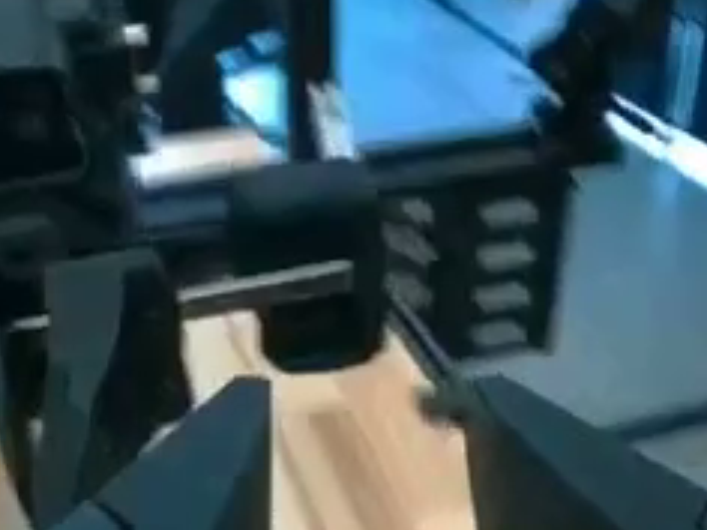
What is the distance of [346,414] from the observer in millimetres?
587

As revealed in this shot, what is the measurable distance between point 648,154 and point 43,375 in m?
3.218

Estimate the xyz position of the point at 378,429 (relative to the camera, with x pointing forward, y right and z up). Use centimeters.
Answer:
(57.4, 1.4, -9.7)

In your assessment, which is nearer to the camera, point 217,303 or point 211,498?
point 211,498

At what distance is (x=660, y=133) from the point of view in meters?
3.319

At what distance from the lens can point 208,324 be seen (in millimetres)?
665

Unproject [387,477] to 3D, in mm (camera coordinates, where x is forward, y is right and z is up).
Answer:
(541, 18, -118)

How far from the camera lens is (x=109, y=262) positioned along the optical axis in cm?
24.8

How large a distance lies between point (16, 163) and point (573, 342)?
2152 mm

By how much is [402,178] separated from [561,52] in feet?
0.564

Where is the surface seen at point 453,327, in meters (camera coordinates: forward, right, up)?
(0.902, 0.090, -0.058)

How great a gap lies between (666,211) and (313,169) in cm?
279.7

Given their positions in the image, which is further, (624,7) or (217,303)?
(624,7)

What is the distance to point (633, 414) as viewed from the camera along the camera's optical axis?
208.1 cm

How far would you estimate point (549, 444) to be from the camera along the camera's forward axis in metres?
0.087

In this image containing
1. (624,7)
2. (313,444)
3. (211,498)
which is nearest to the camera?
(211,498)

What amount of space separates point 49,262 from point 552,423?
0.186 m

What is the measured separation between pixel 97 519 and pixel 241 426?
2.2cm

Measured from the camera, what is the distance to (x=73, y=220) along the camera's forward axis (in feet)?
0.858

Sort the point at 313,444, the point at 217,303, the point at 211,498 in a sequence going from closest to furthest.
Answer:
the point at 211,498
the point at 217,303
the point at 313,444

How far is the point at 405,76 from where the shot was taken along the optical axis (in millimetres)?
3669

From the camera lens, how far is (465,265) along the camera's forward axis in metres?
0.872
